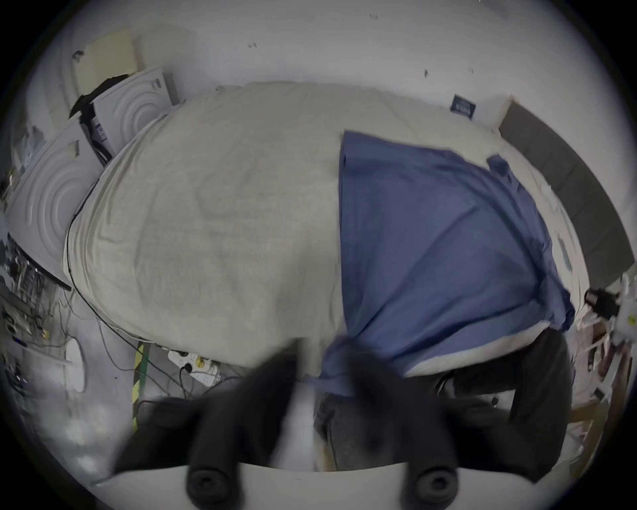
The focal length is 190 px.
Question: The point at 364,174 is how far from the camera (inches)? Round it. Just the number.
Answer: 11

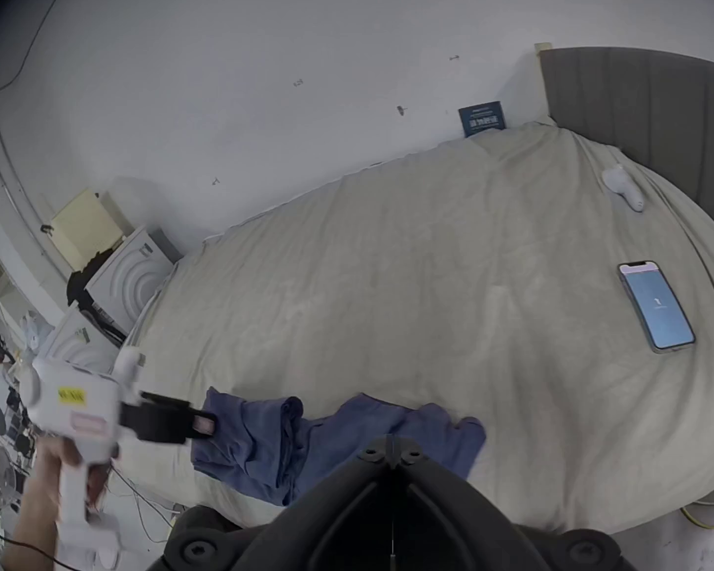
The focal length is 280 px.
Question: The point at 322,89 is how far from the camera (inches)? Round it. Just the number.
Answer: 39

